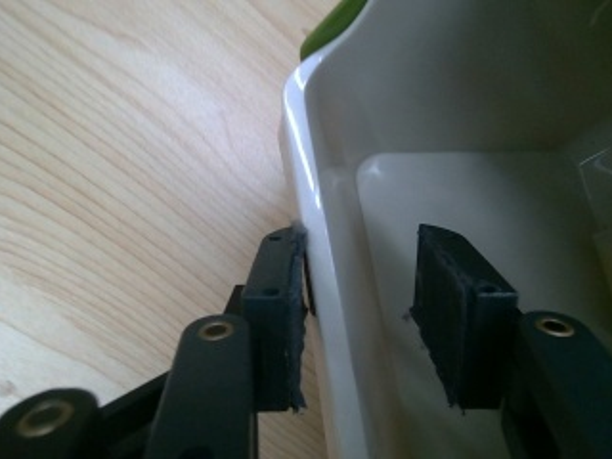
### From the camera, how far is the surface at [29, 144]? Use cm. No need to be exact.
16 cm

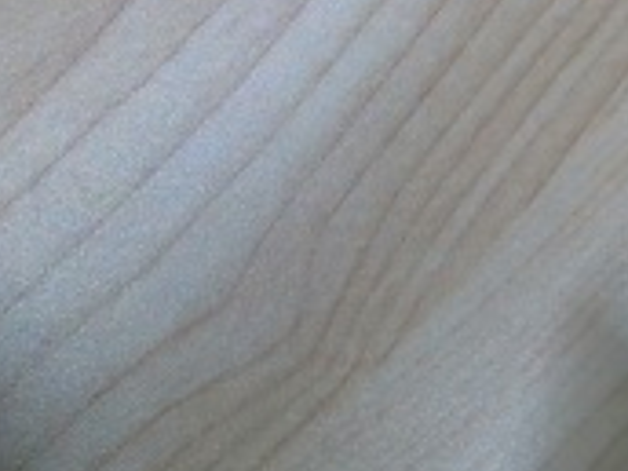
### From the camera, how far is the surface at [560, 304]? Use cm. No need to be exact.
11 cm

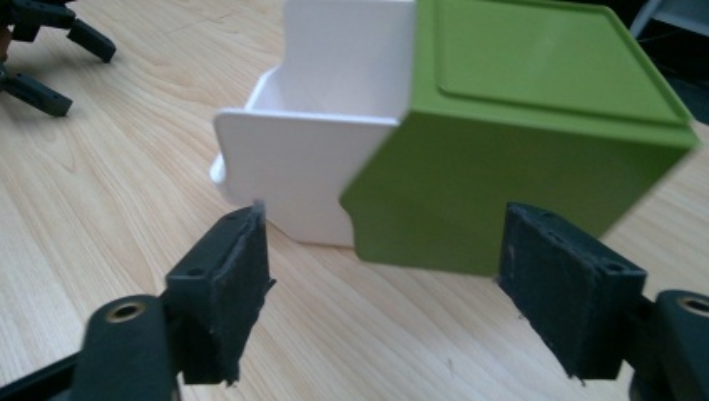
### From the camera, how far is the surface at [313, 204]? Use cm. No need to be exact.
22 cm

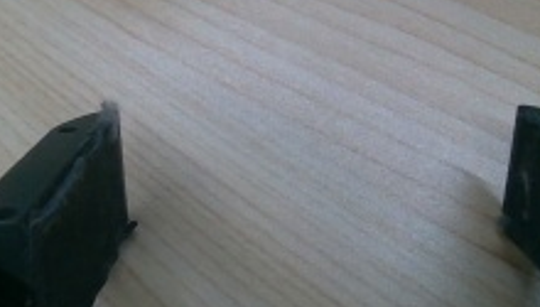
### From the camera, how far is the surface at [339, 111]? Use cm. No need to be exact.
12 cm

